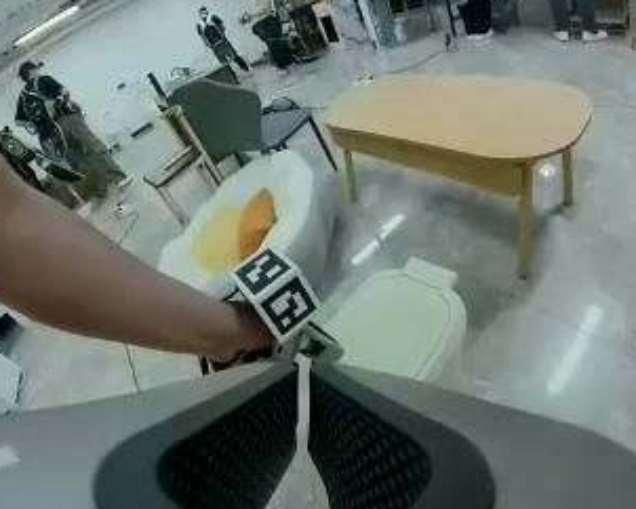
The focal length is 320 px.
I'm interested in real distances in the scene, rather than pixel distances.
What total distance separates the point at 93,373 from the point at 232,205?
3.515 feet

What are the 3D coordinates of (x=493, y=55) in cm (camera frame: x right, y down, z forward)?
(151.9, -164.3, 219.2)

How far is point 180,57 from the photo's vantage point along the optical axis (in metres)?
4.222

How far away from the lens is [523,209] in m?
0.792

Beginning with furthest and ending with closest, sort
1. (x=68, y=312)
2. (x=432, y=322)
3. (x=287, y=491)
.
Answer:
(x=287, y=491) → (x=432, y=322) → (x=68, y=312)

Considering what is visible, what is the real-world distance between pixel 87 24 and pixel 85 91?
1.067m

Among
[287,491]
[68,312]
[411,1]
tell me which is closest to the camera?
[68,312]

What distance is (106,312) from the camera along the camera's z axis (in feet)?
0.846

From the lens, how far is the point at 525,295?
2.933 feet

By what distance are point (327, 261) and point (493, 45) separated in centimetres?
273.8

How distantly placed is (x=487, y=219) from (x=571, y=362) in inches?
23.87

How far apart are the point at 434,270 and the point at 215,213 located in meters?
1.139

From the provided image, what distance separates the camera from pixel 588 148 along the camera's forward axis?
1.152 metres

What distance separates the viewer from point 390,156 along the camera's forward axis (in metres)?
1.052

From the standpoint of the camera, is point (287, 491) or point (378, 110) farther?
point (378, 110)

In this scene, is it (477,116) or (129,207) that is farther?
(129,207)

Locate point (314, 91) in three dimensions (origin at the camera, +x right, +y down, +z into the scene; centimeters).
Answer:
(-2.8, -169.4, 304.6)

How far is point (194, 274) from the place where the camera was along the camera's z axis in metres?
1.229

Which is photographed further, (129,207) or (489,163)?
(129,207)

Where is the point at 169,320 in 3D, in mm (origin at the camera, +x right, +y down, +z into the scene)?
(-146, 69, 301)

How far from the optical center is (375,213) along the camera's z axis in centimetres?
141.2

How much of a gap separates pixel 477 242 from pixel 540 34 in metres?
2.719

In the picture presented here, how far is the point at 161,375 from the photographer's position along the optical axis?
1194 millimetres
